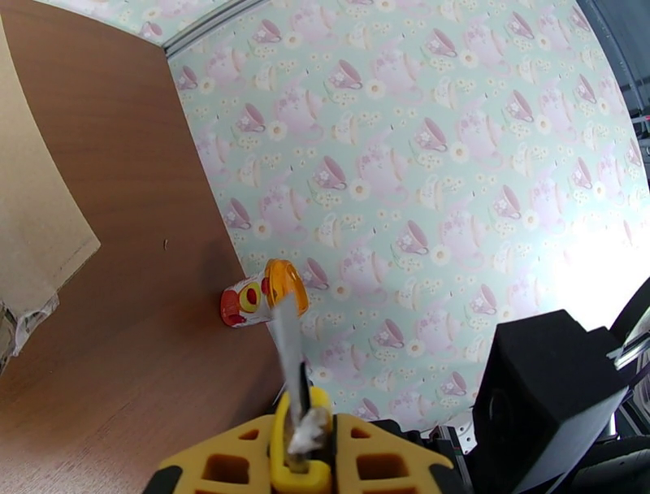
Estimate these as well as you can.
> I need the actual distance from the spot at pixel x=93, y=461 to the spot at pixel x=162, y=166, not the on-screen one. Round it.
My estimate is 41 cm.
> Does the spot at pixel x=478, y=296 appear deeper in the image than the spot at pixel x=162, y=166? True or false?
True.
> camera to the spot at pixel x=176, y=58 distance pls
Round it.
About 62 cm from the camera.
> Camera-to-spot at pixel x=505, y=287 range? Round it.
58 cm from the camera.
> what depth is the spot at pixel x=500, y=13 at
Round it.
Approximately 46 cm.
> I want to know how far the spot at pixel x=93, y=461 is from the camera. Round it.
21 cm, roughly.
